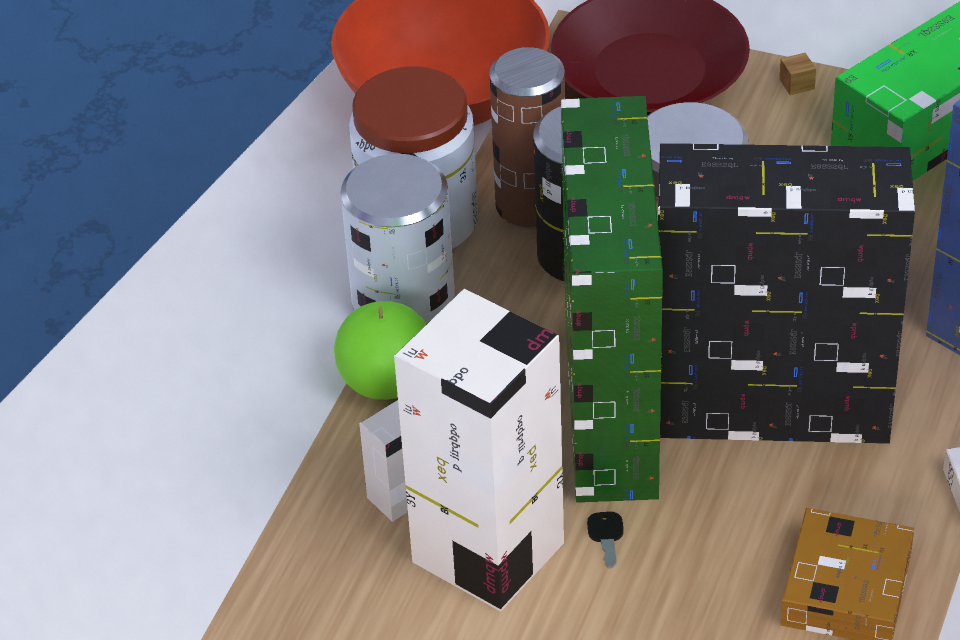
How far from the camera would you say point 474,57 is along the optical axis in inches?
80.33

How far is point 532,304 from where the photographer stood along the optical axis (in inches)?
72.89

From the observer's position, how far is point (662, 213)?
63.35 inches

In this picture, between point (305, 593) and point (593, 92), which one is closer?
point (305, 593)

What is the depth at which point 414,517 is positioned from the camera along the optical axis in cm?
165.0

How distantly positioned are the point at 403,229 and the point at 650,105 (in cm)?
31.0

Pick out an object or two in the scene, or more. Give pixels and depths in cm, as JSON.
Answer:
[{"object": "can", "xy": [398, 234], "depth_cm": 176.5}, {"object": "box", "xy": [482, 447], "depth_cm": 155.1}]

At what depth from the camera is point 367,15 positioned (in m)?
2.024

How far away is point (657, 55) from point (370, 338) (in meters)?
0.420

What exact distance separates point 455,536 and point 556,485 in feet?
0.237

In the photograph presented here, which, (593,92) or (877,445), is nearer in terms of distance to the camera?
(877,445)

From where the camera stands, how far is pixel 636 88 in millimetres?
2009

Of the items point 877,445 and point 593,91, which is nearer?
point 877,445

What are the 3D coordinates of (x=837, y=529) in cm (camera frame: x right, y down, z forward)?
(22.9, 13.4, 165.9)

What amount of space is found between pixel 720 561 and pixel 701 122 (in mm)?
395

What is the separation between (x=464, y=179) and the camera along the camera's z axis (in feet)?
6.084

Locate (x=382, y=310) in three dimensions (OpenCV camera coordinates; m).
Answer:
(-0.066, -0.006, 1.764)

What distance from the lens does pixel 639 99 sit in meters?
1.679
